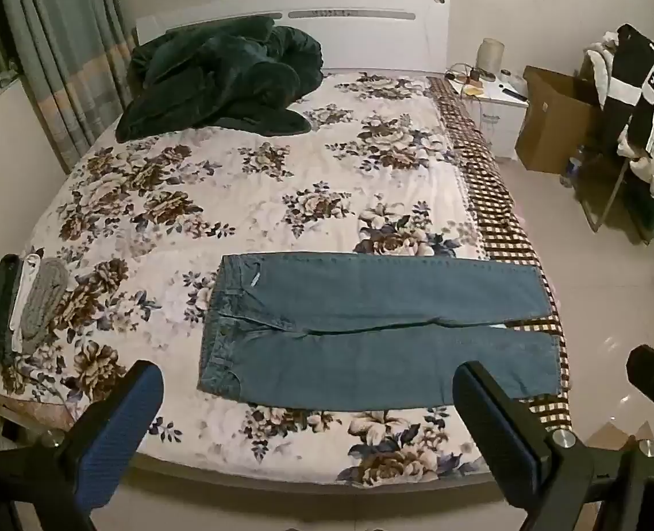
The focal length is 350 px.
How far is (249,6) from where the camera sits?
150.2 centimetres

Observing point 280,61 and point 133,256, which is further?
point 280,61

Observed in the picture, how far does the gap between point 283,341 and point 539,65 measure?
7.483 ft

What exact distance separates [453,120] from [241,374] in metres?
1.306

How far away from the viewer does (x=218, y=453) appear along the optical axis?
635mm

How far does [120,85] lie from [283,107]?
116.3 centimetres

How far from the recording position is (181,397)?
2.269 ft

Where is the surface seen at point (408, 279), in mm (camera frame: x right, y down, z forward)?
(202, 34, 851)

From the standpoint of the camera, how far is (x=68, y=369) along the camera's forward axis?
694 millimetres

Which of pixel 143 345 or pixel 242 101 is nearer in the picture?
pixel 143 345

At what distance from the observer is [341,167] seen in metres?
1.143

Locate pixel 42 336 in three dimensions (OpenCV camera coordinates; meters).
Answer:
(-0.796, 0.206, 0.729)

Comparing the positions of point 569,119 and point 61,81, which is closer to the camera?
point 61,81

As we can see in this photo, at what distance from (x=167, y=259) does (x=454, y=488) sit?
115.8cm

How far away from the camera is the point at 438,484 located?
67.6 centimetres

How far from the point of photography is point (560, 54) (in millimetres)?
1592

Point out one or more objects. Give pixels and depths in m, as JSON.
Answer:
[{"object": "bed", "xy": [245, 192], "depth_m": 1.073}]

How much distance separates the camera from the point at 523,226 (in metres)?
0.976
